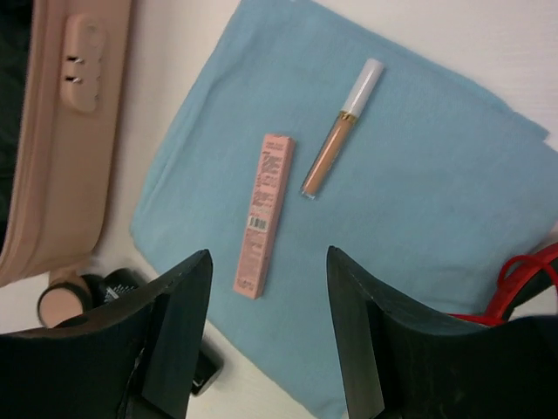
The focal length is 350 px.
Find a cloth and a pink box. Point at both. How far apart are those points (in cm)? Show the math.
Cloth: pixel (437, 192), depth ≈ 23.3 cm
Pink box: pixel (267, 209), depth ≈ 26.7 cm
Difference across the image ≈ 11.7 cm
Depth difference = 26.7 - 23.3 = 3.4 cm
Distance = √(difference across the image² + depth difference²) = √(11.7² + 3.4²) = 12.2 cm
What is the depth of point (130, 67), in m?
0.363
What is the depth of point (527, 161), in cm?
21.5
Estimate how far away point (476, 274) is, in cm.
22.8
